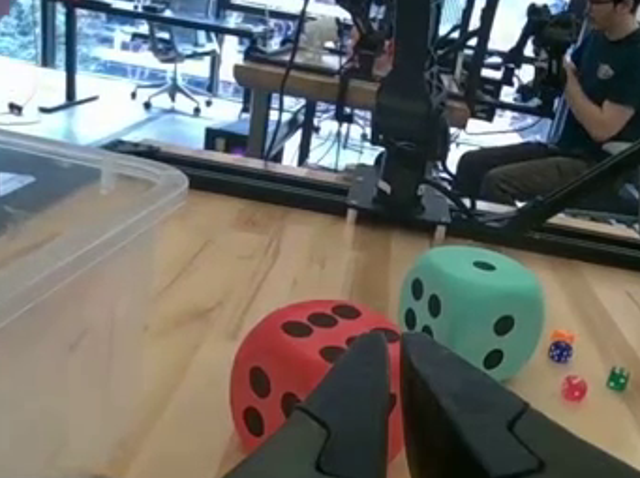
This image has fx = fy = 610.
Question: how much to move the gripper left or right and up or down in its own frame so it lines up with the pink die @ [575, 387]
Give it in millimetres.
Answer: 161 millimetres to the right, 192 millimetres down

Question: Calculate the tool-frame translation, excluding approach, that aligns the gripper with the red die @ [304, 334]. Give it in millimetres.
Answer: 30 millimetres to the left, 91 millimetres down

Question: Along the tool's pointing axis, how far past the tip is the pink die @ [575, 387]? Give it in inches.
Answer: 11.6 inches

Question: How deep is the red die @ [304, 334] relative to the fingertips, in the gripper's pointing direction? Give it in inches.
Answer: 7.3 inches

